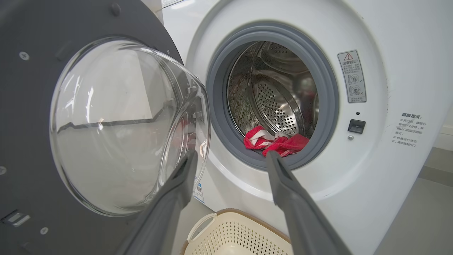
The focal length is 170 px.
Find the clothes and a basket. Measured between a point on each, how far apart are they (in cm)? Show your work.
Clothes: at (279, 143), depth ~ 48.9 cm
Basket: at (240, 237), depth ~ 58.9 cm
Gap across the image ~ 33.7 cm
Depth gap = 58.9 - 48.9 = 10.0 cm
Straight-line distance = sqrt(gap across the image**2 + depth gap**2) = sqrt(33.7**2 + 10.0**2) = 35.2 cm
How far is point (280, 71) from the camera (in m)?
0.71
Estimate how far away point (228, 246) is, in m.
0.60
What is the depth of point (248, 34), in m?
0.36
